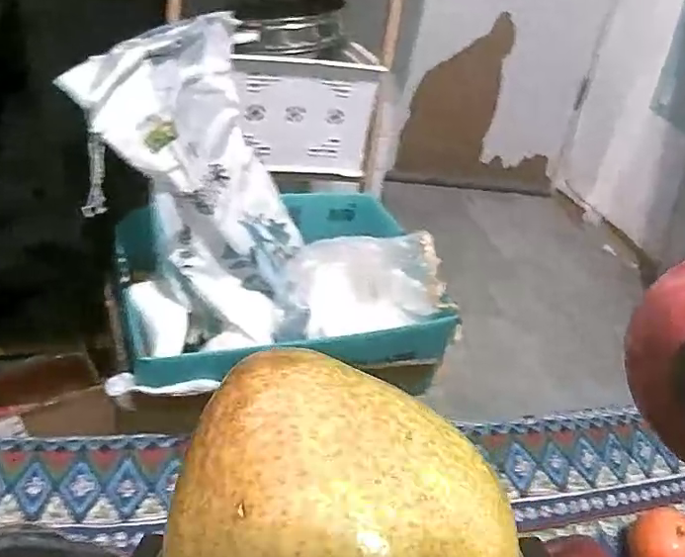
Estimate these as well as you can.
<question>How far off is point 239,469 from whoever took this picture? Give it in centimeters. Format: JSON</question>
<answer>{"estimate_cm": 8.6}</answer>
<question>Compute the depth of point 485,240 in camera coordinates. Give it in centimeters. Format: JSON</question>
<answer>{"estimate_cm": 162.6}</answer>
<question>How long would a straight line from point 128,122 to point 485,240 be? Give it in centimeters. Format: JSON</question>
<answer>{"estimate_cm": 125.6}</answer>
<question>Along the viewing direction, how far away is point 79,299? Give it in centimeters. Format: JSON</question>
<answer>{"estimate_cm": 67.4}</answer>
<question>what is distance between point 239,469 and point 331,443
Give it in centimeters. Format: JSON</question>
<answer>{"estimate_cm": 1.4}</answer>
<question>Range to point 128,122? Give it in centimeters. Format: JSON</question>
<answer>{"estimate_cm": 51.2}</answer>
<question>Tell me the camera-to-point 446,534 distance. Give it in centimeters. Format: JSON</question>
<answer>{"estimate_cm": 8.3}</answer>
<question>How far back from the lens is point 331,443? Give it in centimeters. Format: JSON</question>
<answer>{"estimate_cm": 8.9}</answer>
